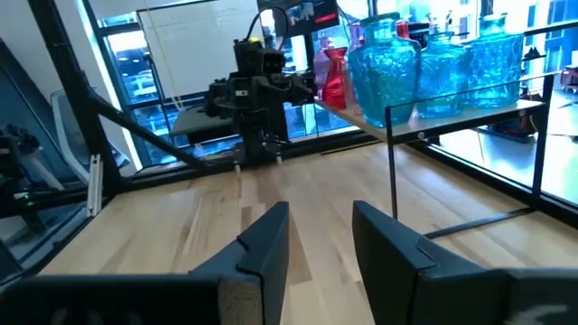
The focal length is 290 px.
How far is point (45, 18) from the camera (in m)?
0.597
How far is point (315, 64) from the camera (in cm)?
54.4
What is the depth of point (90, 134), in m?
0.676
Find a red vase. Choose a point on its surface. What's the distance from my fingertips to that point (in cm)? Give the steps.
Where the fingertips would meet: at (323, 213), depth ≈ 10.9 cm
Red vase: at (334, 88), depth ≈ 52.1 cm
Ahead = object depth − fingertip depth = 52.1 − 10.9 = 41.2 cm
Right of the fingertips ≈ 6.1 cm
Down from the fingertips ≈ -15.0 cm
Total distance = √(ahead² + right² + down²) = √(41.2² + 6.1² + (-15.0)²) = 44.3 cm
